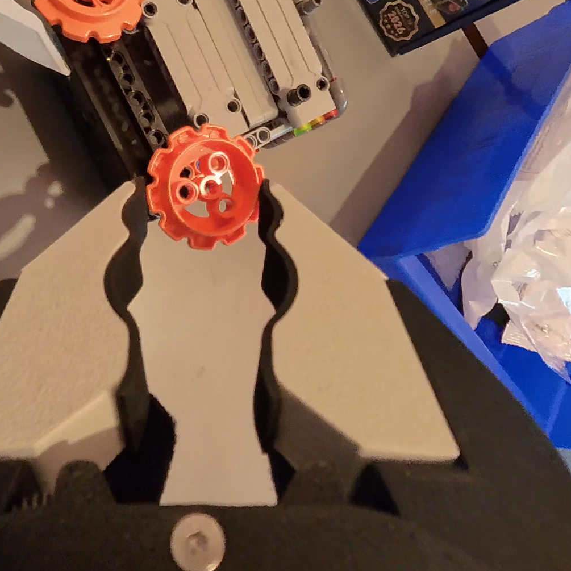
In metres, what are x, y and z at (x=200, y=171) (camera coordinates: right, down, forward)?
(-0.028, -0.037, 0.140)

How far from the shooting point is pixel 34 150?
21.0 centimetres

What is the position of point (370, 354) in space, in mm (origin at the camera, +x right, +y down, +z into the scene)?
(13, 11, 83)

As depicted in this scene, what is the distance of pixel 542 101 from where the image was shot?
30.5 cm

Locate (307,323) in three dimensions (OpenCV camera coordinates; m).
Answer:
(0.003, 0.006, 0.086)

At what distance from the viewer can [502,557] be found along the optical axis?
0.062m

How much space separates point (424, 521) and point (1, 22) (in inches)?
6.55

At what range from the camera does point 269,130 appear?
0.197 meters

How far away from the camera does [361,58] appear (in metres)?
0.346

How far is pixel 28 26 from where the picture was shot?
0.128 m

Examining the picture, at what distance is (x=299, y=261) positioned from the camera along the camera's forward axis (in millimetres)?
100

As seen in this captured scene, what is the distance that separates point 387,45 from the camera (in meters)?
0.359

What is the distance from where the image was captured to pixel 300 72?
0.192 meters
